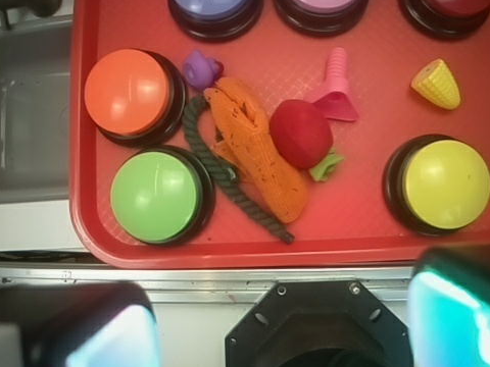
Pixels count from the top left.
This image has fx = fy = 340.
The corn — how long is it? Reply in plain English.
around 4.4 cm
the depth at the yellow button? Reply in plain English.
26.0 cm, roughly.
Identify the one closer to the camera: the tray or the red ball. Reply in plain English.
The closer one is the red ball.
What's the depth to the corn? Reply in plain English.
27.4 cm, roughly.
